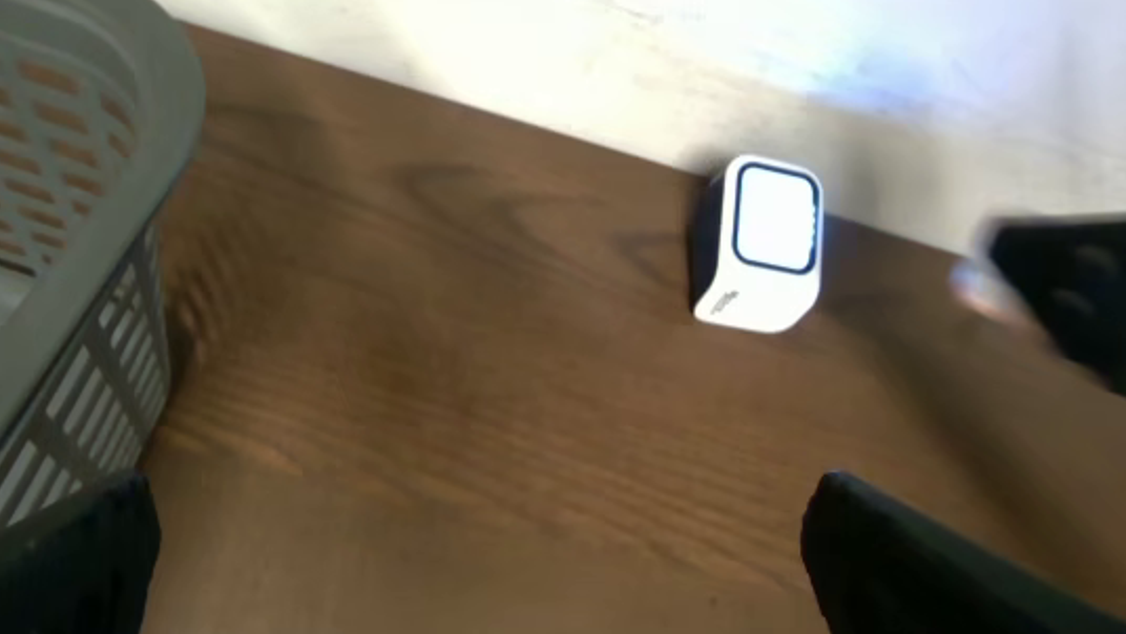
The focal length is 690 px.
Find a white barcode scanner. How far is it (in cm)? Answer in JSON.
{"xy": [757, 221], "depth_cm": 53.4}
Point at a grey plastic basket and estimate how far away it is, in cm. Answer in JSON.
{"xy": [1, 85], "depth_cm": 31.0}
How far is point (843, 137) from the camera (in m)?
0.580
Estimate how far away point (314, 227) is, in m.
0.537
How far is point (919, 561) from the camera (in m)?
0.073
